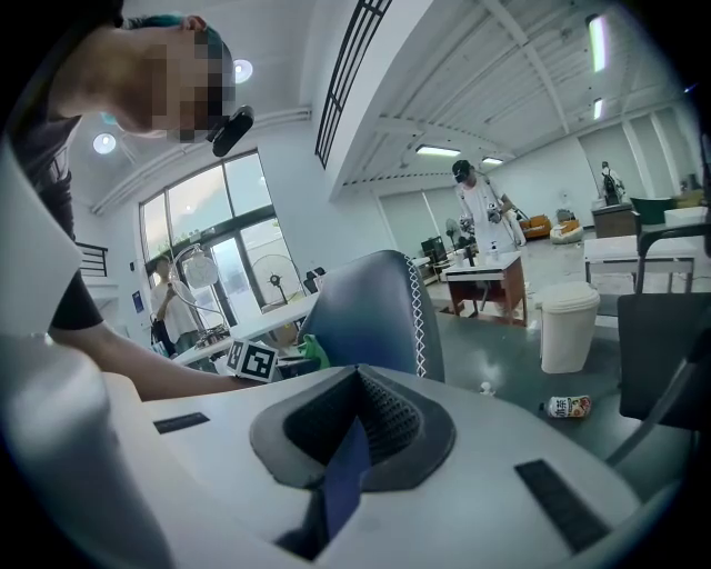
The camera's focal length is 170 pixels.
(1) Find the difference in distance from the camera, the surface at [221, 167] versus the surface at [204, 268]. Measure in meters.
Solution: Depth-wise, the surface at [221, 167] exceeds the surface at [204, 268] by 2.34 meters.
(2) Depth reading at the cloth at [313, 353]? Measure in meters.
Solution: The distance from the camera to the cloth at [313, 353] comes out to 0.39 meters.
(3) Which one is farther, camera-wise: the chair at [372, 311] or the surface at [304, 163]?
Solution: Given the chair at [372, 311] and the surface at [304, 163], the farther one from the lens is the surface at [304, 163].
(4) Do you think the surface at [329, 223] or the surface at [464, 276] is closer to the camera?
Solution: Of the surface at [329, 223] and the surface at [464, 276], the one in front from the camera's view is the surface at [464, 276].
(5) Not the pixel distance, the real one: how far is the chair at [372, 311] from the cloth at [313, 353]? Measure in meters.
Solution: In the real scene, the chair at [372, 311] and the cloth at [313, 353] are separated by 0.23 meters, point to point.
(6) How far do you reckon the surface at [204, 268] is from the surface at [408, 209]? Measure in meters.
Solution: The 3D distance between the surface at [204, 268] and the surface at [408, 209] comes to 4.44 meters.
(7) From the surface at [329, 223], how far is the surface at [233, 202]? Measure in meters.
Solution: A straight line from the surface at [329, 223] to the surface at [233, 202] would be 2.23 meters long.
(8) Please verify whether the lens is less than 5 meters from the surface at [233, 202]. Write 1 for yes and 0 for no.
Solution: 1
